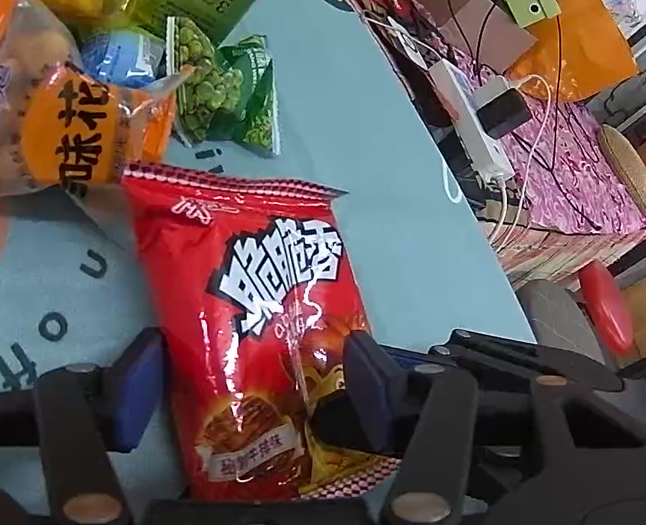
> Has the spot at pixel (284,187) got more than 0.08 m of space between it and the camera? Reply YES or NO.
YES
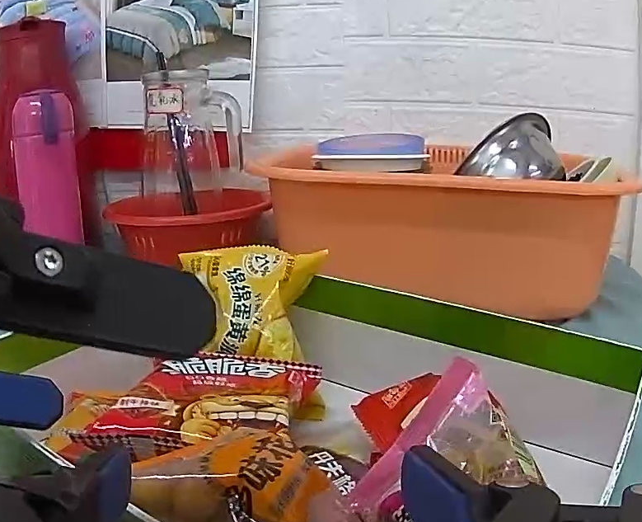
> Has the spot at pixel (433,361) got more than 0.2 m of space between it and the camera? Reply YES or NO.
YES
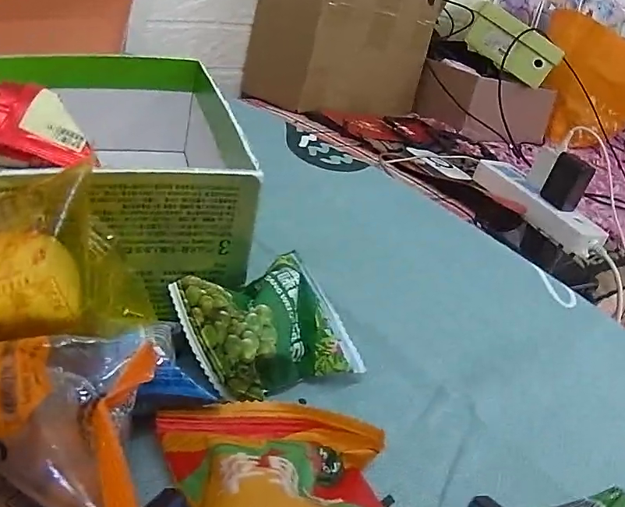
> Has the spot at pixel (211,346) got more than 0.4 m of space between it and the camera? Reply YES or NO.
NO
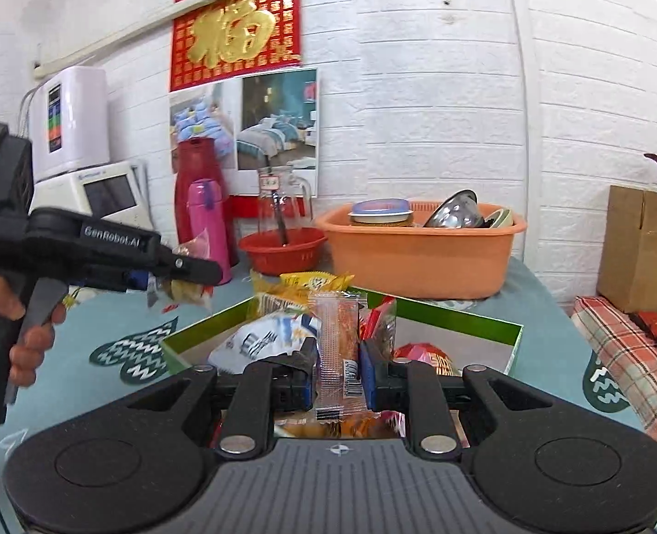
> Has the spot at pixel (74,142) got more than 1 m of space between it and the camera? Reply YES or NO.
NO
